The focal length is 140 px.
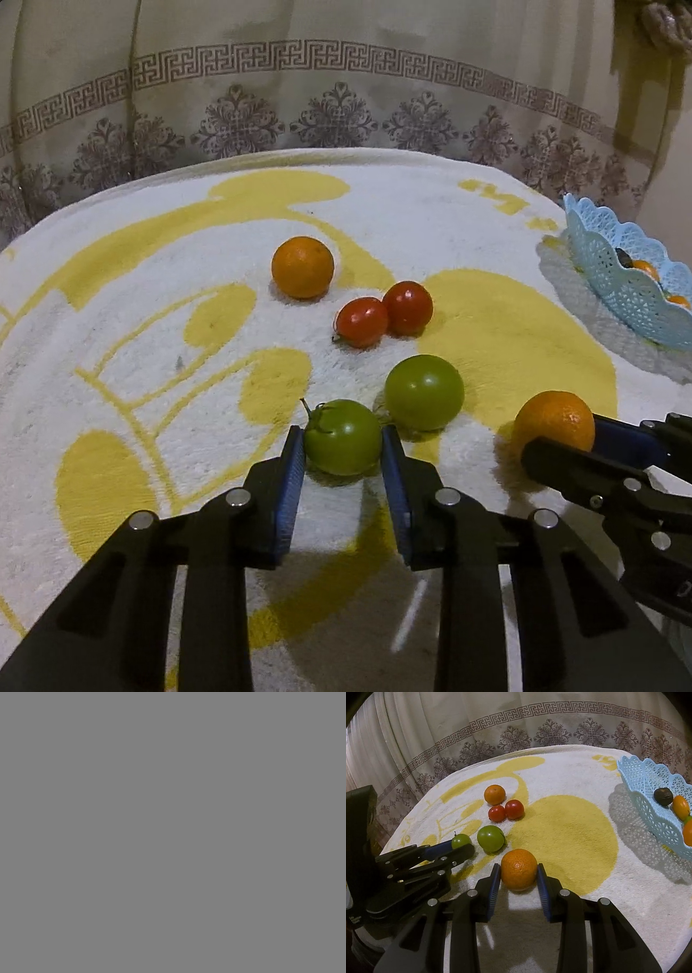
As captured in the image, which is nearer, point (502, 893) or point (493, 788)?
point (502, 893)

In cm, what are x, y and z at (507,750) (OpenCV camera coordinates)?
(-4.7, -34.0, 48.0)

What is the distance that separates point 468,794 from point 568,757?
0.285 m

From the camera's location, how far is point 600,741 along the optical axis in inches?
14.44

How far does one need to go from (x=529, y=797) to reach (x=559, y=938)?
21.1 cm

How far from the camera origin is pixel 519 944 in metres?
0.091

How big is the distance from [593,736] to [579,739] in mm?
59

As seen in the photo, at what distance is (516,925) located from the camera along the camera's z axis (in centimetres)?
10.6

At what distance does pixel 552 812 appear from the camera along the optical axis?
7.49 inches

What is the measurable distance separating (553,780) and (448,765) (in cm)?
55.8

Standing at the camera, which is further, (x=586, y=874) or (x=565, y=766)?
(x=565, y=766)

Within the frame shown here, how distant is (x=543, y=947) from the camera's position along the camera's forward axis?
8.5 cm

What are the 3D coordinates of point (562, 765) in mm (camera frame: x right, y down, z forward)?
(106, -159, 282)

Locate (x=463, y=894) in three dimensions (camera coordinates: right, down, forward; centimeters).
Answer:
(-3.4, 3.9, 7.3)

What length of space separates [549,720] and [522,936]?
57.4 cm

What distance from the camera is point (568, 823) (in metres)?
0.167

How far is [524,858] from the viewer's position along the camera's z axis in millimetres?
110

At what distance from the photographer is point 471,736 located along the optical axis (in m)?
0.440

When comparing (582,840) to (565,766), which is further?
(565,766)

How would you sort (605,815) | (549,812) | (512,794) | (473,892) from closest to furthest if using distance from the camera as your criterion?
1. (473,892)
2. (605,815)
3. (549,812)
4. (512,794)

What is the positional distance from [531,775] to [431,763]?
0.550 meters

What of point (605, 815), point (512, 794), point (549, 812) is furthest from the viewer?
point (512, 794)

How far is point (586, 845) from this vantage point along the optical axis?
0.139 metres
